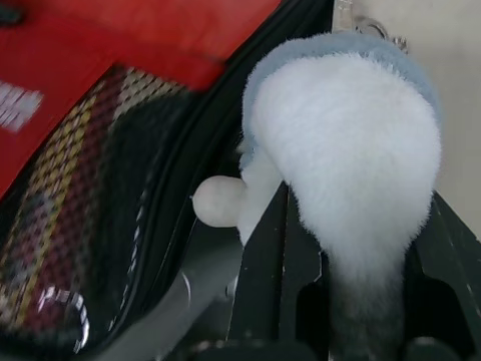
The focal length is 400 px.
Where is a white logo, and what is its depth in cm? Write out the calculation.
Position in the image: (14, 104)
Edges: (2, 128), (14, 86)
Size in pixels = √((14 − 2)² + (128 − 86)²) = 44 px
Physical size ≈ 1.7 cm
Depth = focal length × physical size ÷ size in pixels = 400 × 1.7 ÷ 44 = 15.5 cm
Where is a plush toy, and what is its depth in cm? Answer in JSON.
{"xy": [341, 114], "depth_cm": 6.8}
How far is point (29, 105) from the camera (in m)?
0.153
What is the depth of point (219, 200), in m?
0.113
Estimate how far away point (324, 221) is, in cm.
6.5
